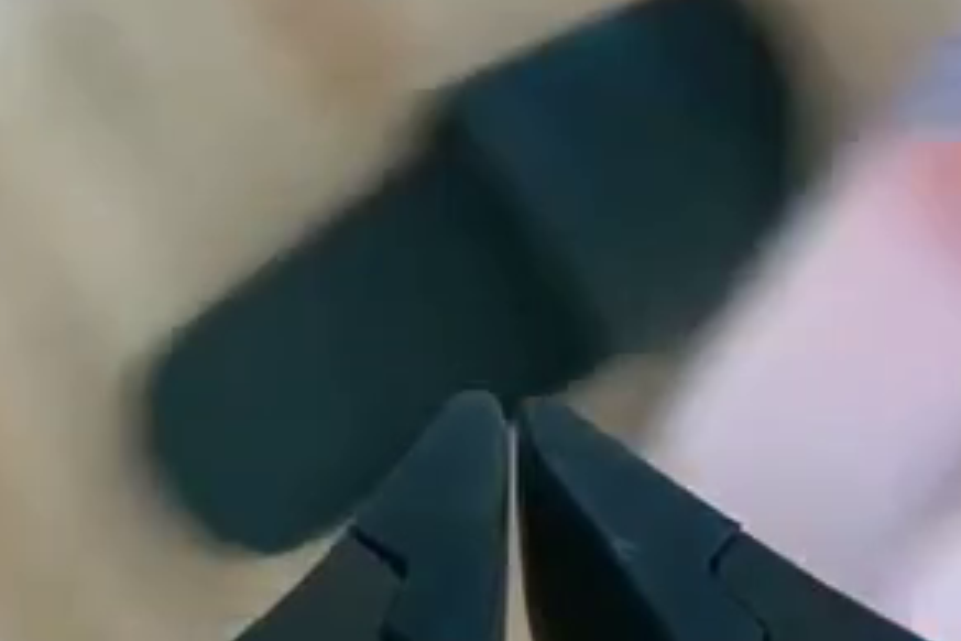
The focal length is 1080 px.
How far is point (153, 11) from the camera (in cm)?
36.4
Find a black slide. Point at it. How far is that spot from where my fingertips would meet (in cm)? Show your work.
Where the fingertips would meet: at (535, 440), depth: about 10.9 cm
Black slide: at (543, 249), depth: about 33.9 cm
Ahead = object depth - fingertip depth = 33.9 - 10.9 = 23.0 cm
Right of the fingertips: about 2.5 cm
Down from the fingertips: about -2.1 cm
Distance = sqrt(ahead^2 + right^2 + down^2) = sqrt(23.0^2 + 2.5^2 + (-2.1)^2) = 23.2 cm
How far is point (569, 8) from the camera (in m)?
0.37
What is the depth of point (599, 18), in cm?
37.0
